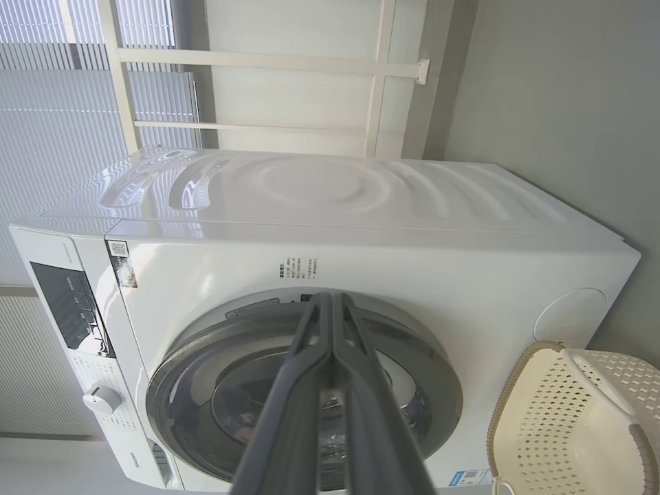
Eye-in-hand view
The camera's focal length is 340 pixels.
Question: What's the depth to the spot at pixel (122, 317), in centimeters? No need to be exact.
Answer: About 42cm.

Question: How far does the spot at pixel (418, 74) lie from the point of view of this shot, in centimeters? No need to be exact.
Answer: Estimated at 96cm.

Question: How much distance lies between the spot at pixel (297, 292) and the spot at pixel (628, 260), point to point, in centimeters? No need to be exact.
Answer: Somewhere around 40cm.

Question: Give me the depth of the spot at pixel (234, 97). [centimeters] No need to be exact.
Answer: The depth is 102cm.

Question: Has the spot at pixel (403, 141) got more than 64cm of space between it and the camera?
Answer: yes

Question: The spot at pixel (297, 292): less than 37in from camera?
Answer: yes

